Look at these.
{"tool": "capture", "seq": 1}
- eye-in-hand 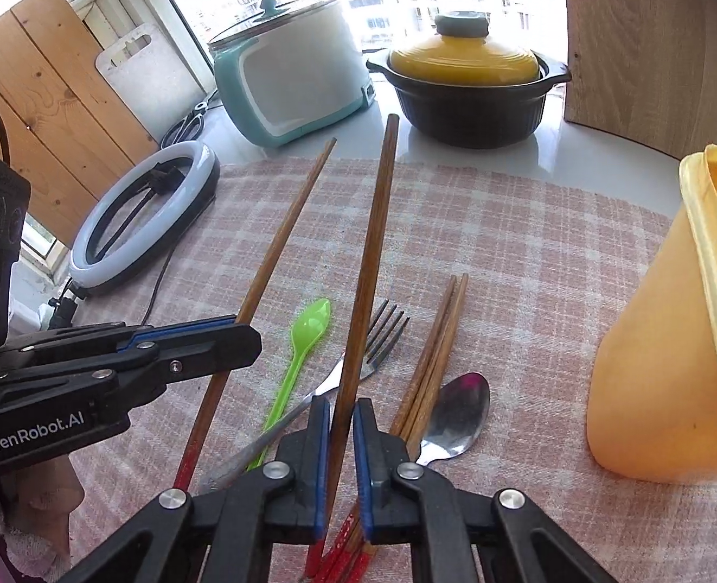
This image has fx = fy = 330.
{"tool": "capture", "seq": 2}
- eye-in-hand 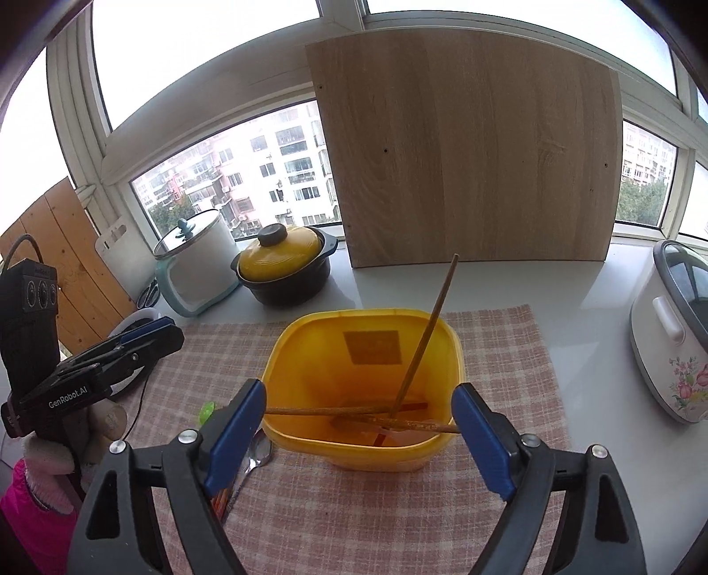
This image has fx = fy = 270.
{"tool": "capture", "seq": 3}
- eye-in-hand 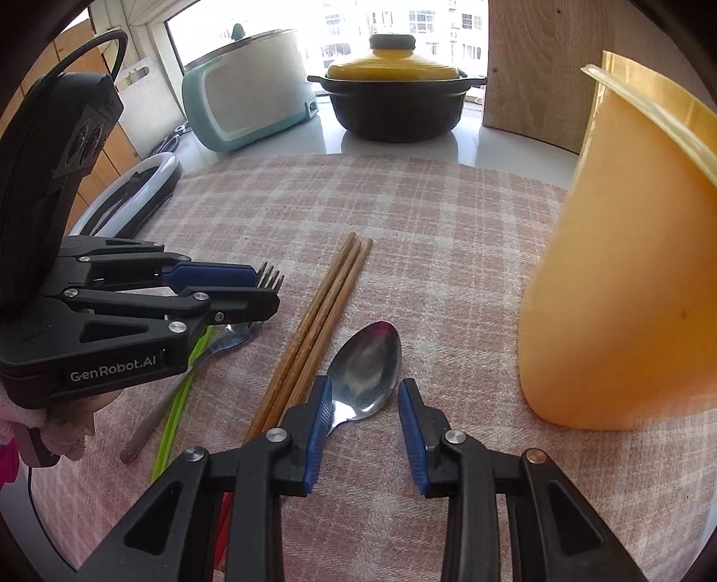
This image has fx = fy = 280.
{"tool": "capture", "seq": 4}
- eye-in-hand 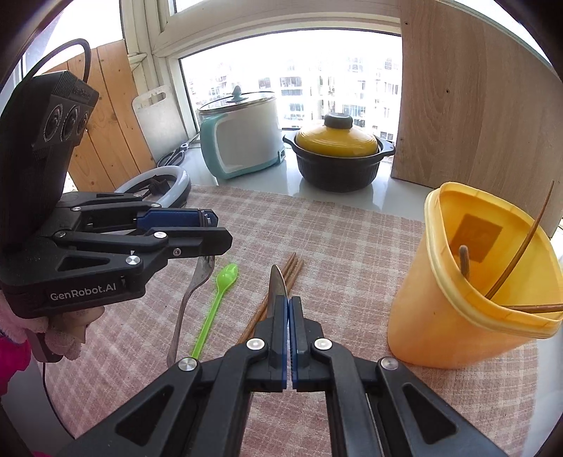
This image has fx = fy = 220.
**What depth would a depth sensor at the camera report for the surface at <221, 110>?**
32.1 cm

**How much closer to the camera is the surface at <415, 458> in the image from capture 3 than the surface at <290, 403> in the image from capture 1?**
12.1 cm

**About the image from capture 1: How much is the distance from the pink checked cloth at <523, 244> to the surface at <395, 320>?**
11.0 cm

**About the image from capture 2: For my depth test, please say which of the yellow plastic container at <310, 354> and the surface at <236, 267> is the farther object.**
the surface at <236, 267>

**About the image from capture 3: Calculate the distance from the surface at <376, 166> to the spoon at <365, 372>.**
18.8 cm

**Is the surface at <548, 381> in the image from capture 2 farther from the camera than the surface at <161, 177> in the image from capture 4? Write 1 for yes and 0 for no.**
0

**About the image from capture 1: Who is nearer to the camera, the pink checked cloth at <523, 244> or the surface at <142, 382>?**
the surface at <142, 382>

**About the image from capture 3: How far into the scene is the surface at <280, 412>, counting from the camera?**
13.1 cm

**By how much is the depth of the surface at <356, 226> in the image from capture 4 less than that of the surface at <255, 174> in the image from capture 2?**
22.5 cm

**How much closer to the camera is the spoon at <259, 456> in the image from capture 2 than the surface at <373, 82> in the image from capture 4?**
7.9 cm

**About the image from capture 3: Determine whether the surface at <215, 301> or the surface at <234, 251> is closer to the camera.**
the surface at <215, 301>

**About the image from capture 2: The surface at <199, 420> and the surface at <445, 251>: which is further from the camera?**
the surface at <445, 251>

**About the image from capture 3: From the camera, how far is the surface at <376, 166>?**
22.6 cm

